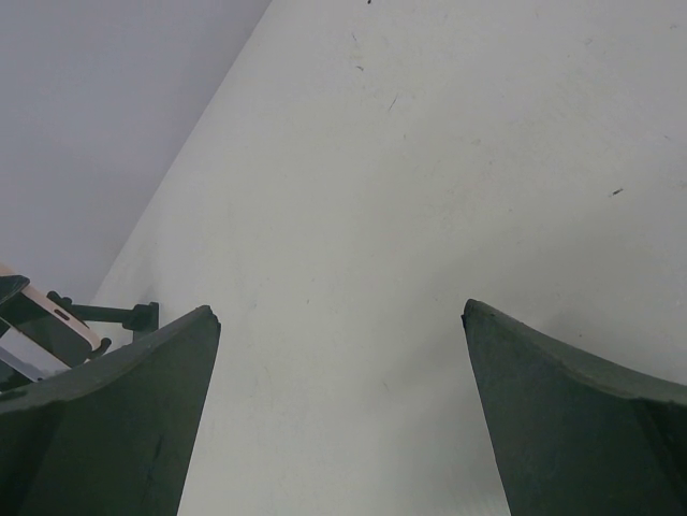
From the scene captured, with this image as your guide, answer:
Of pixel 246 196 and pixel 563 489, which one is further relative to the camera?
pixel 246 196

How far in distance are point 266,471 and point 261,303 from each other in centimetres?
13.6

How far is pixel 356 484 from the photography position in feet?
0.790

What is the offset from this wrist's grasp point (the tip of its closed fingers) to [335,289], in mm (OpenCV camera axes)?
(-5, 1, 152)

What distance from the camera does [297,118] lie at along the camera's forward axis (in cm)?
41.2

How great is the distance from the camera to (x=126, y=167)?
2.282ft

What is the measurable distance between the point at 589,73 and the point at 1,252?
36.79 inches

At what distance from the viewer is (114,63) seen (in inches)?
22.50

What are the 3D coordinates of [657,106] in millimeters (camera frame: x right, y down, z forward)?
(132, -66, 174)

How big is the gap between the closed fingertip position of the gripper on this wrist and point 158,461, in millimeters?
72

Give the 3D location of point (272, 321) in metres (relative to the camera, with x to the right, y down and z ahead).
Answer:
(-0.061, 0.049, 0.351)

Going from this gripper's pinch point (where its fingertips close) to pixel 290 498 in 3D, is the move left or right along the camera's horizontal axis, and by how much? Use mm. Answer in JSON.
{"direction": "left", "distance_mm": 35}

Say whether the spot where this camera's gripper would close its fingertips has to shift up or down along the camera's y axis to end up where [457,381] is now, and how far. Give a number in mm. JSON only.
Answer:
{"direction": "down", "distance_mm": 41}

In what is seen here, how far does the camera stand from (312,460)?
0.893ft

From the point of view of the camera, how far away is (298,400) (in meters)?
0.299

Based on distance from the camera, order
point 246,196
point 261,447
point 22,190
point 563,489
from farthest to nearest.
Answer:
point 22,190 → point 246,196 → point 261,447 → point 563,489

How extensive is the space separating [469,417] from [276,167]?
0.307 m

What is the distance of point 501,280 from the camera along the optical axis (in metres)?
0.207

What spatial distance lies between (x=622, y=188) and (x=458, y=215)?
8.1 cm

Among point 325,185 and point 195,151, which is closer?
point 325,185

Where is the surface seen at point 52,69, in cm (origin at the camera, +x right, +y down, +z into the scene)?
(-39.3, -26.1, 55.7)

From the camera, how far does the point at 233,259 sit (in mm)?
436

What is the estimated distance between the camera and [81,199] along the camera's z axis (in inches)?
28.30

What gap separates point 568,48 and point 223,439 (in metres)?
0.372

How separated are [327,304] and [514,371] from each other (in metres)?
0.204

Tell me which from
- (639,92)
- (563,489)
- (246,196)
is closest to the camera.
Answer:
(563,489)

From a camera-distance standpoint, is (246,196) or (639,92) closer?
(639,92)
